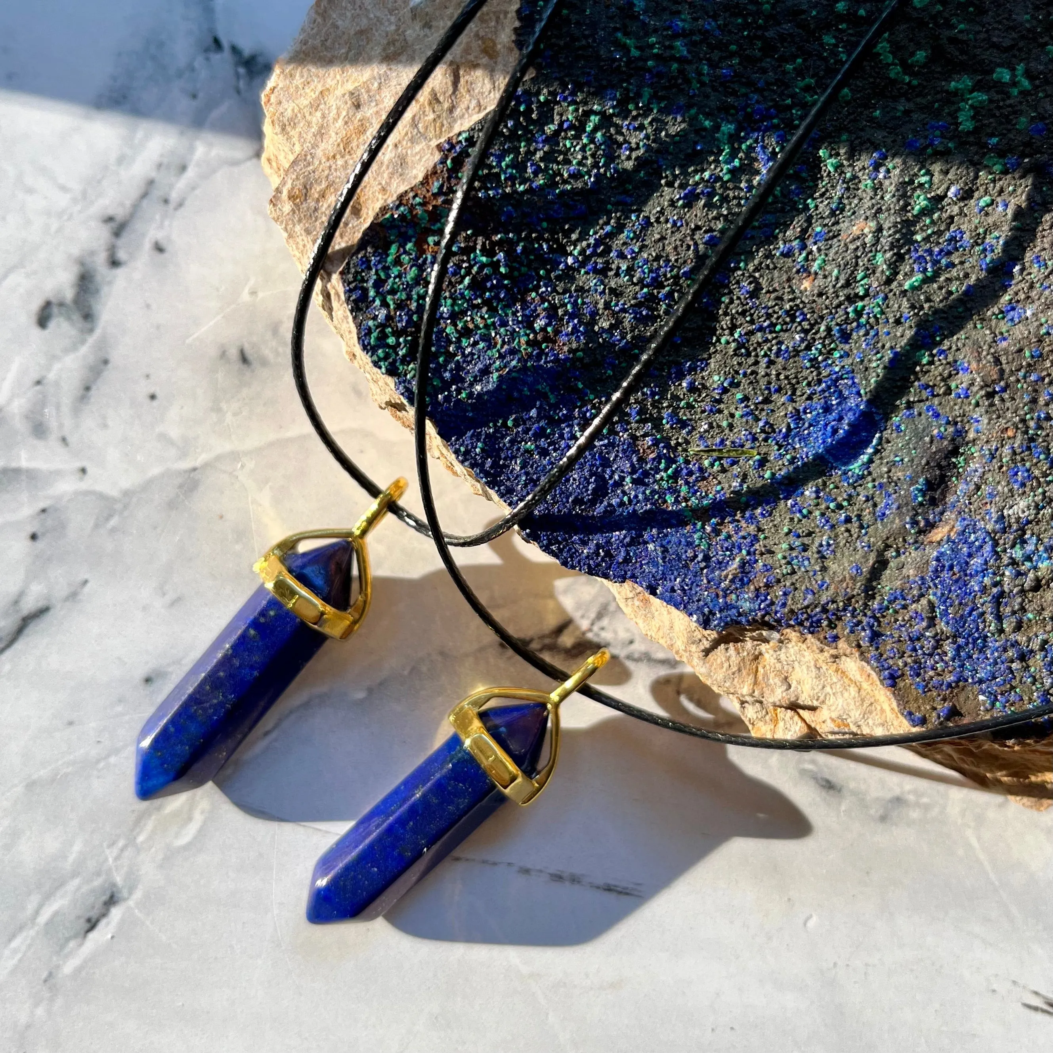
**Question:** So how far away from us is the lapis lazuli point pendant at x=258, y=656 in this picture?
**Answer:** 15.6 cm

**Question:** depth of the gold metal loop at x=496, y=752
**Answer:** 15.1 cm

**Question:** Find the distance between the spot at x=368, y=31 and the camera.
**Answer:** 14.8 cm

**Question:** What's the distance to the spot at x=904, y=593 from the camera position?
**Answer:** 14.0 cm

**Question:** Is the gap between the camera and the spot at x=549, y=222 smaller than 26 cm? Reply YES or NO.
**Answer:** YES

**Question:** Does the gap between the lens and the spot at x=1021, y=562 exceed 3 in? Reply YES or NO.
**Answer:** YES

